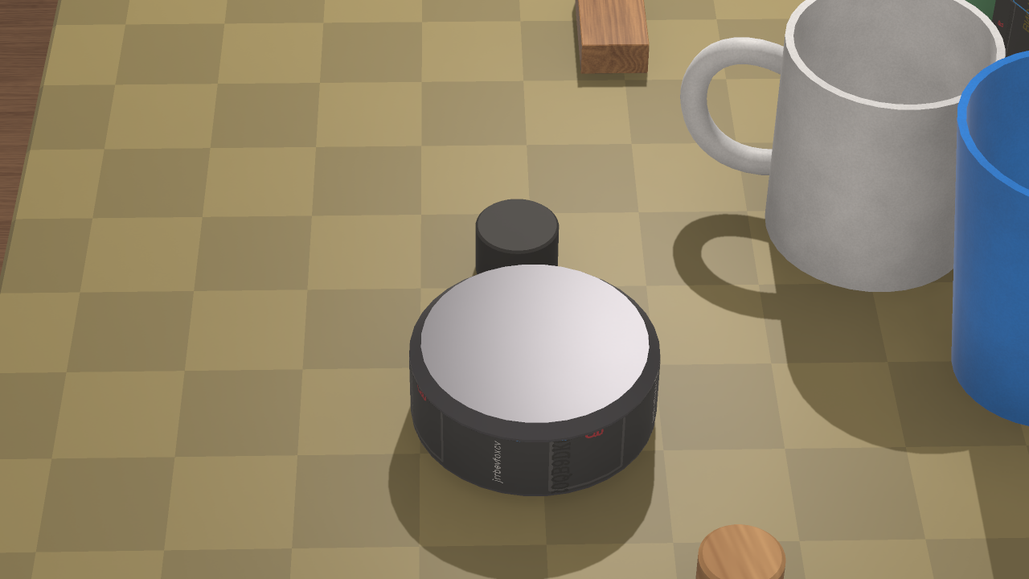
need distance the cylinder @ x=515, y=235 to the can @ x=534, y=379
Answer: 0.089 metres
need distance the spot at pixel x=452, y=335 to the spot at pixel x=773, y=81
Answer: 0.230 metres
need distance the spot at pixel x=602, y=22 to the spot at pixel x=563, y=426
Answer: 0.250 metres
